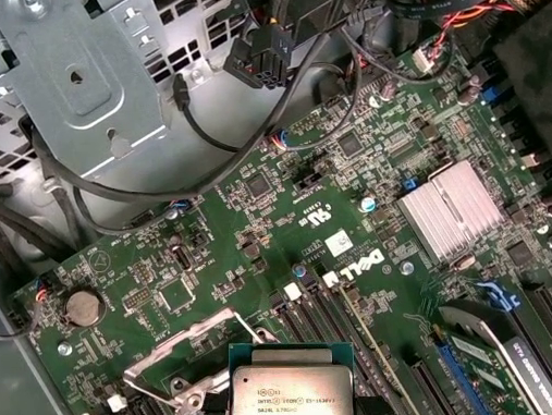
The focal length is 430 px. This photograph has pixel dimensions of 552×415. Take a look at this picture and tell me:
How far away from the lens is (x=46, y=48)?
0.17 m

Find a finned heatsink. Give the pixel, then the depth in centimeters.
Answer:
[456, 211], 24.4 centimeters

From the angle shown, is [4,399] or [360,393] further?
[360,393]

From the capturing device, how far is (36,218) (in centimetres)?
26.0

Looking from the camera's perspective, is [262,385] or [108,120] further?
[108,120]

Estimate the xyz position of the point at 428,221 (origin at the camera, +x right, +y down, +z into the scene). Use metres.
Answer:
(0.085, 0.008, 0.246)

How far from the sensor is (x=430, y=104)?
25.9cm

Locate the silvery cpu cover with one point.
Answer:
(168, 348)

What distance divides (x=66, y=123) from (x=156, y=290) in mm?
113

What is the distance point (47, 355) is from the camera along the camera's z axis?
0.24 metres

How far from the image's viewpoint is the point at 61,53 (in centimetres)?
16.9

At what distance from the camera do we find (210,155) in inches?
10.37

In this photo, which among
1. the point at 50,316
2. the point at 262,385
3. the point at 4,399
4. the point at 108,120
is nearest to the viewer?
the point at 262,385

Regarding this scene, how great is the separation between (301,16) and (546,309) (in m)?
0.20

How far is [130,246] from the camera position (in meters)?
0.25

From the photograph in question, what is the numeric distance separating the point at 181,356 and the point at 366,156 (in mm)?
158

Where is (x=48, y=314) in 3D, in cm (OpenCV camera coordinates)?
(-13.3, 6.2, 24.1)

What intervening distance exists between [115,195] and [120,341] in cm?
10.0

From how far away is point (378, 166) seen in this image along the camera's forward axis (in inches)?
10.04
